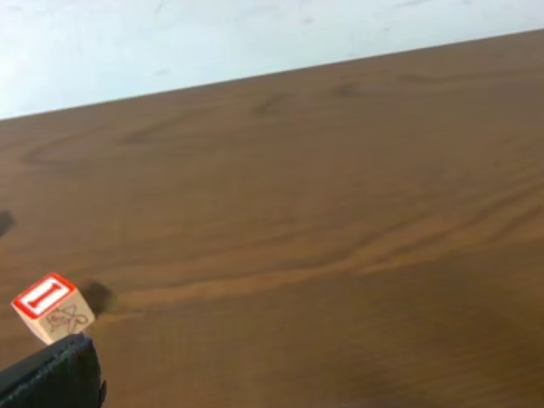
the spot at pixel (88, 166) distance from the spot at pixel (197, 226) (cm) = 16.8
camera depth of the spot at pixel (258, 152) (cm) = 47.5
deeper of the spot at pixel (88, 166) and the spot at pixel (76, 30) = spot at pixel (76, 30)
larger camera distance the spot at pixel (197, 226) or the spot at pixel (305, 102) = spot at pixel (305, 102)
the spot at pixel (509, 64) depth value (cm) = 53.0
depth to the spot at pixel (142, 3) (cm) = 58.6
